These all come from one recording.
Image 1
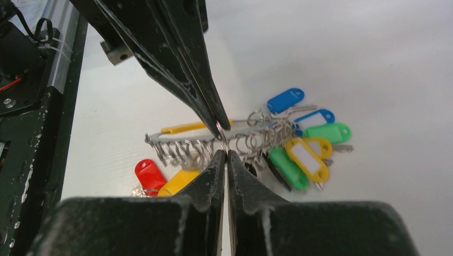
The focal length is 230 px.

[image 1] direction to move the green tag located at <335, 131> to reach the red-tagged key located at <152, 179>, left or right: left
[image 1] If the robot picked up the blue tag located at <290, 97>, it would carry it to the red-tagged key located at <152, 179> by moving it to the left in the frame.
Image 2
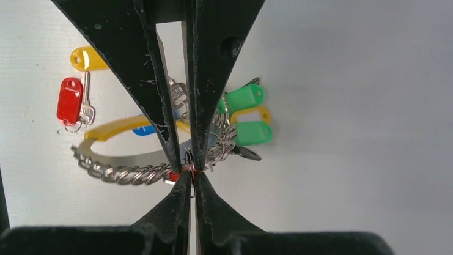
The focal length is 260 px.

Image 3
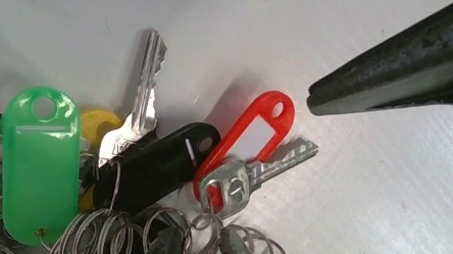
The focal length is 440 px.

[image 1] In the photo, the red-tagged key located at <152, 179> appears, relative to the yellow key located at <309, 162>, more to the left.
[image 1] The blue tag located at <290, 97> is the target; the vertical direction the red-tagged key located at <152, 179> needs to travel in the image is up.
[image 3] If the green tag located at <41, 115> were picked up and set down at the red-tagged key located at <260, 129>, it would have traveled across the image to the right.
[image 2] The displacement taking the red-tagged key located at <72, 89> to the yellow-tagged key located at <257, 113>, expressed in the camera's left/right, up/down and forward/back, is 181 millimeters right, 25 millimeters down and 9 millimeters back.
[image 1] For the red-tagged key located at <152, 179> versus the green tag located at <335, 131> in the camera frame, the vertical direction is down.
